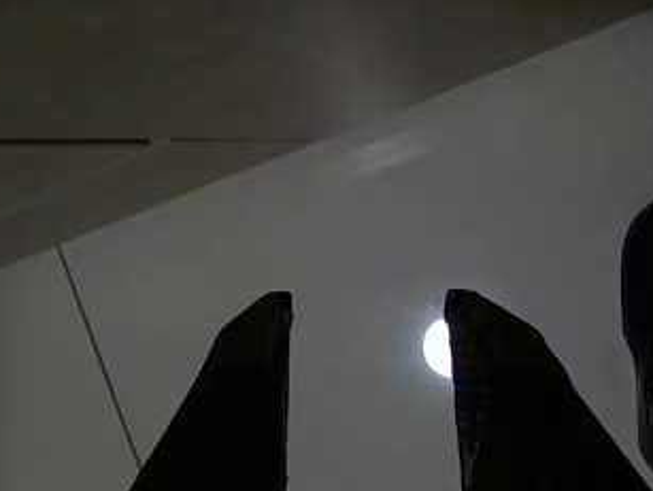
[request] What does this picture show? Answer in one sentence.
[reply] It shows a dimly lit view of a gripper's two dark fingers above a shiny, pale surface, with a brownish-grey area beyond it.
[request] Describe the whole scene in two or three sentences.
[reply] Two dark gripper fingers reach in from the bottom over a smooth, pale surface with a bright round reflection and a thin dark line. A brownish-grey surface fills the upper left and top of the view. Part of a dark, rounded object shows at the right edge.
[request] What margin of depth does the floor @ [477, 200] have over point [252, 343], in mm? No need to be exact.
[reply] ~529 mm
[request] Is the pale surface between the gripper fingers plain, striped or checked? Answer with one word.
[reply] Plain
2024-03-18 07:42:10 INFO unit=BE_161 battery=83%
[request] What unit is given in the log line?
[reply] The unit is BE_161.
